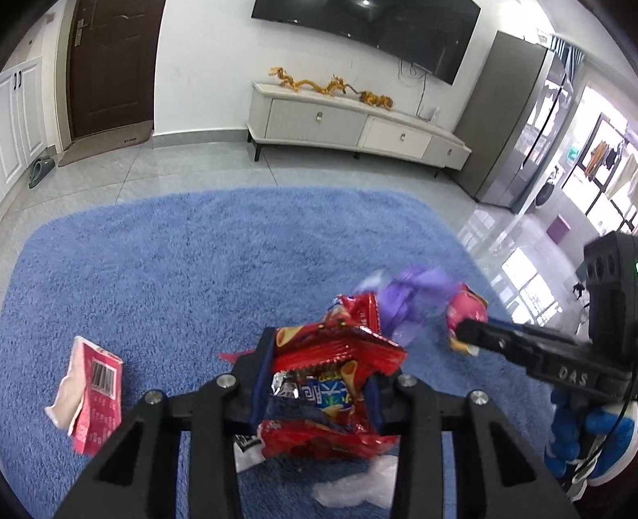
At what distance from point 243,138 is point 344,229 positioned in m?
1.460

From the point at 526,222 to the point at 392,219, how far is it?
10.446 ft

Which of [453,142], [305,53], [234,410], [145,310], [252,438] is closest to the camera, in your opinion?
[234,410]

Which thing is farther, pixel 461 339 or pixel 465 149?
pixel 465 149

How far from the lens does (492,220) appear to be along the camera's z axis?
175.2 centimetres

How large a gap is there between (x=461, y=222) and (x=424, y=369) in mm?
1602

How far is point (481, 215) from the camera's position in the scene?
5.663 ft

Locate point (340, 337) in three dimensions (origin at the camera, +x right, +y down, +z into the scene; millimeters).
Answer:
(8, 30, 92)

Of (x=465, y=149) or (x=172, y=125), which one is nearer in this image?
(x=172, y=125)

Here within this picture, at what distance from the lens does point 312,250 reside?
0.232 metres

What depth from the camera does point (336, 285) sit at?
0.212 meters

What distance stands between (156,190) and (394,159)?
1.729 meters

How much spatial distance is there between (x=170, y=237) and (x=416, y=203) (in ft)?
1.086

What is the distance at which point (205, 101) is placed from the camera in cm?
114.6

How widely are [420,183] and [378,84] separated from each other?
0.799m

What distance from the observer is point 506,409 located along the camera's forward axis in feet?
0.520

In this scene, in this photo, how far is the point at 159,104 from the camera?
40.74 inches

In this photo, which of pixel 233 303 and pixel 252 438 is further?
pixel 233 303

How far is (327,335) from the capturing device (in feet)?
0.311

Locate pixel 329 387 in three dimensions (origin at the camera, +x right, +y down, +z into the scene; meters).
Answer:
(0.005, 0.054, 0.096)

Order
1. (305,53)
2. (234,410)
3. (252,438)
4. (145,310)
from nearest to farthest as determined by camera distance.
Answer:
1. (234,410)
2. (252,438)
3. (145,310)
4. (305,53)

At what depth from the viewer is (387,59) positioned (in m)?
1.252

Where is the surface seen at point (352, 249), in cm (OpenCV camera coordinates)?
(3.3, -1.0, 24.7)
